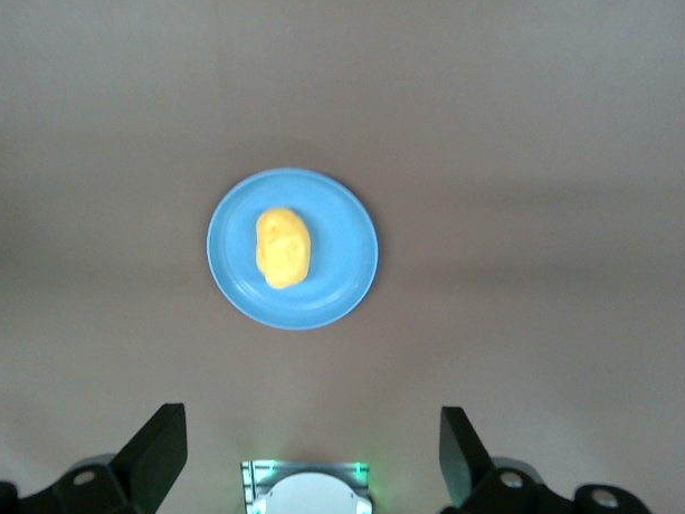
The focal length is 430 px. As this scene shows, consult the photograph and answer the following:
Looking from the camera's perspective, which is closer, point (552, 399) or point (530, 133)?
point (530, 133)

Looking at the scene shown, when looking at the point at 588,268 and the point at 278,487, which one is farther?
the point at 278,487

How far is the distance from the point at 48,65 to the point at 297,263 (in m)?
0.333

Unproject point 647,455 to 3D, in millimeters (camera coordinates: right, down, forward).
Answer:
(442, 287, 616)

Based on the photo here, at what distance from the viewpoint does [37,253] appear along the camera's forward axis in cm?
53.2

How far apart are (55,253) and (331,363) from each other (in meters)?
0.373

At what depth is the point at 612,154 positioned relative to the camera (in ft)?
1.540

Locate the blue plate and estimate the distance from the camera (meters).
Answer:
[345,269], 0.517 meters

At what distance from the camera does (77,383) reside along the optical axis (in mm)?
603

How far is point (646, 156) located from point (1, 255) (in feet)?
2.517

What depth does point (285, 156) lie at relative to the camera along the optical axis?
0.480 metres

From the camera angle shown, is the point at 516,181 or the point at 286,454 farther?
the point at 286,454

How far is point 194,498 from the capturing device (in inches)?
26.72

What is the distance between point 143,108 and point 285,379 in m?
0.376

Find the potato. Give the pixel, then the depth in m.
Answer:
(283, 247), 0.469 m

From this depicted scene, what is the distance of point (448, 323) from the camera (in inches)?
21.61

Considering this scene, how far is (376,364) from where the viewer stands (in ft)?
1.888

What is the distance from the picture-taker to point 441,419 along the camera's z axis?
0.464ft

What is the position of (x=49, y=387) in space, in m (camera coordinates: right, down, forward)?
(-0.413, 0.184, 0.607)
